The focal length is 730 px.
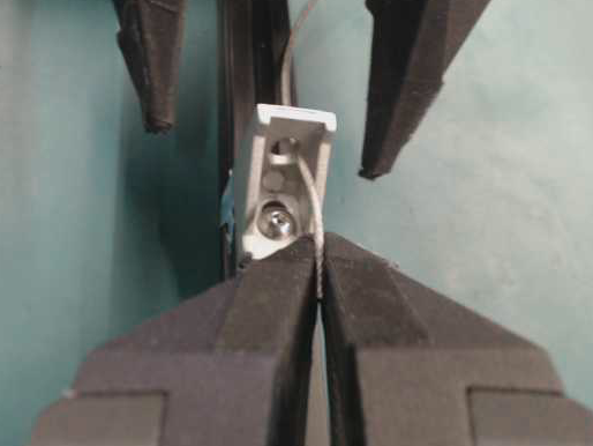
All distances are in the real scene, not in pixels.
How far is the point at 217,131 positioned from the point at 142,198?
0.037 meters

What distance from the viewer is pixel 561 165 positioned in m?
0.280

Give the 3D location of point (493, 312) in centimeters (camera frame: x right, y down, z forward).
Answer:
(3.6, 1.6, 13.3)

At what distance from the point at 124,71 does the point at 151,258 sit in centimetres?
7.1

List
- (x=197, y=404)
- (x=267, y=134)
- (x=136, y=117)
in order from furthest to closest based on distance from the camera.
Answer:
(x=136, y=117), (x=267, y=134), (x=197, y=404)

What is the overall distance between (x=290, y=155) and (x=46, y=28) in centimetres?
11.3

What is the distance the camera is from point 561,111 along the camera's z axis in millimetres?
298

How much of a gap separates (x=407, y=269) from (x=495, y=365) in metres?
0.168

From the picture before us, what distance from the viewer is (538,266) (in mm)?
249

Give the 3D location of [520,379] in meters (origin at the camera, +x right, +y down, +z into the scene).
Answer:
(0.020, 0.014, 0.064)

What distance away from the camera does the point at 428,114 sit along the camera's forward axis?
27.4 centimetres

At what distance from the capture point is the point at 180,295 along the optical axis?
20.3cm

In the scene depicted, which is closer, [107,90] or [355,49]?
[107,90]

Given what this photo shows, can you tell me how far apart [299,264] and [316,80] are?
0.164 meters

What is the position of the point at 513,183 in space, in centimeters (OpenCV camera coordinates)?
(7.9, -1.4, 26.7)

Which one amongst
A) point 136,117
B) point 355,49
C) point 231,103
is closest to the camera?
point 231,103

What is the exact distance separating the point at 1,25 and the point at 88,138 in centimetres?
5.1

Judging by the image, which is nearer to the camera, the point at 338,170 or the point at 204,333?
the point at 204,333

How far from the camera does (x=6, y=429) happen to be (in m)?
0.161

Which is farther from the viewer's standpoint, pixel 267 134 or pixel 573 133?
pixel 573 133

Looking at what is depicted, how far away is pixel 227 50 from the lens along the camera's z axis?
0.721 feet

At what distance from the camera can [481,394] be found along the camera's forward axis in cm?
6.2

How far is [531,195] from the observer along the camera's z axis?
266mm
